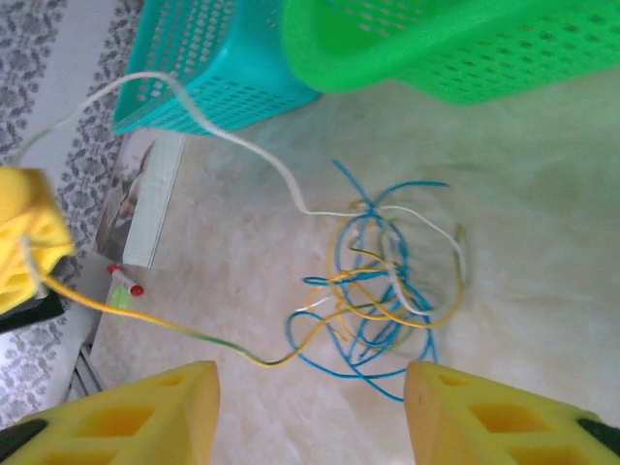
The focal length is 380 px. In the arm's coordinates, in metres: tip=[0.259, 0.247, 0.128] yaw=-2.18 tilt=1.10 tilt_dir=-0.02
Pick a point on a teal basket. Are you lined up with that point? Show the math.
Teal basket: at (220, 46)
Spot straight below the gripper: (507, 383)
Error right in the picture: about -0.089 m
Error up in the picture: about 0.192 m
Picture right, in the arm's axes = (cos(yaw), sin(yaw)) = (cos(-2.18), sin(-2.18)) = (-0.572, -0.820)
Picture up, in the arm's axes = (-sin(yaw), cos(yaw)) = (0.820, -0.572)
Move = error right * picture right + error up * picture up = -0.089 * (-0.572, -0.820) + 0.192 * (0.820, -0.572) = (0.208, -0.037) m
New position = tip + move = (0.259, 0.247) + (0.208, -0.037) = (0.467, 0.210) m
Distance to move = sqrt(0.208^2 + (-0.037)^2) = 0.211 m
Lined up (within 0.02 m)? 0.211 >= 0.02, so no
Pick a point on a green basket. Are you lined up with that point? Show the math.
Green basket: at (545, 34)
Spot straight below the gripper: (507, 383)
Error right in the picture: about 0.059 m
Error up in the picture: about 0.115 m
Picture right, in the arm's axes = (cos(yaw), sin(yaw)) = (cos(-2.18), sin(-2.18)) = (-0.572, -0.820)
Picture up, in the arm's axes = (-sin(yaw), cos(yaw)) = (0.820, -0.572)
Move = error right * picture right + error up * picture up = 0.059 * (-0.572, -0.820) + 0.115 * (0.820, -0.572) = (0.061, -0.114) m
New position = tip + move = (0.259, 0.247) + (0.061, -0.114) = (0.320, 0.133) m
Distance to move = sqrt(0.061^2 + (-0.114)^2) = 0.129 m
Lined up (within 0.02 m)? 0.129 >= 0.02, so no
